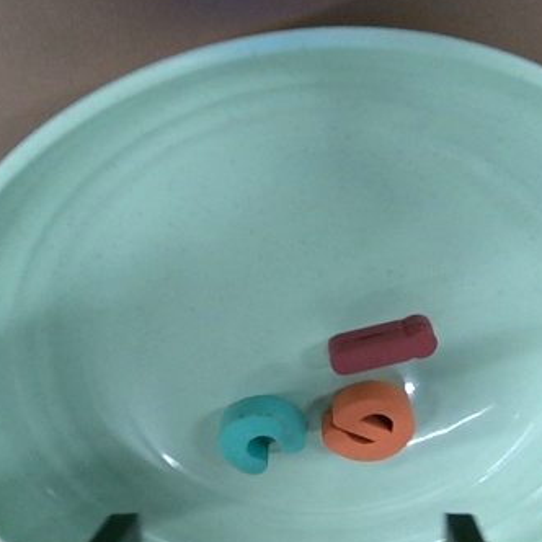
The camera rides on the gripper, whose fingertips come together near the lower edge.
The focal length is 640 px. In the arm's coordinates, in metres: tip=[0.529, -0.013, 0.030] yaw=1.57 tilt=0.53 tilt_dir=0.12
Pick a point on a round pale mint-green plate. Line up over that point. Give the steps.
Round pale mint-green plate: at (260, 196)
Going straight down, the gripper lands at: (291, 458)
Offset right in the image ~ -0.002 m
Offset up in the image ~ 0.083 m
Image right, in the arm's axes = (cos(yaw), sin(yaw)) = (cos(1.57), sin(1.57)) = (0.001, 1.000)
Image up, in the arm's axes = (-sin(yaw), cos(yaw)) = (-1.000, 0.001)
Move = offset right * image right + offset up * image up = -0.002 * (0.001, 1.000) + 0.083 * (-1.000, 0.001) = (-0.083, -0.002) m
New position = tip + move = (0.529, -0.013) + (-0.083, -0.002) = (0.446, -0.015) m
Length of the move = sqrt((-0.083)**2 + (-0.002)**2) = 0.083 m
Lined up already (within 0.02 m)? 0.083 >= 0.02, so no
